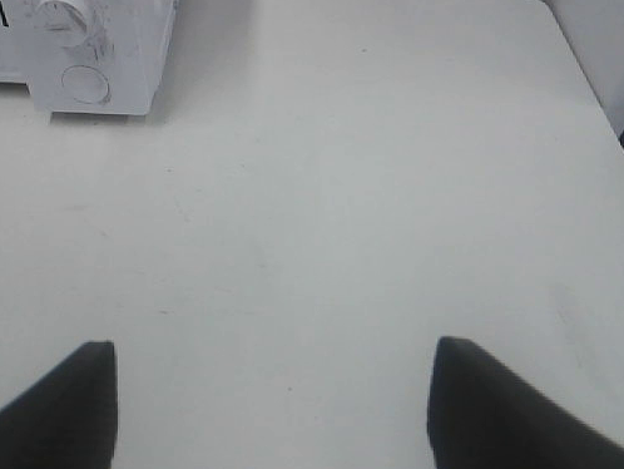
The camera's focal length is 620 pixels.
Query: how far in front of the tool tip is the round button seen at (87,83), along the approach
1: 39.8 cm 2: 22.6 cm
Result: 1: 39.8 cm
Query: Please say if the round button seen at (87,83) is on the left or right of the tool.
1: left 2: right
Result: 1: left
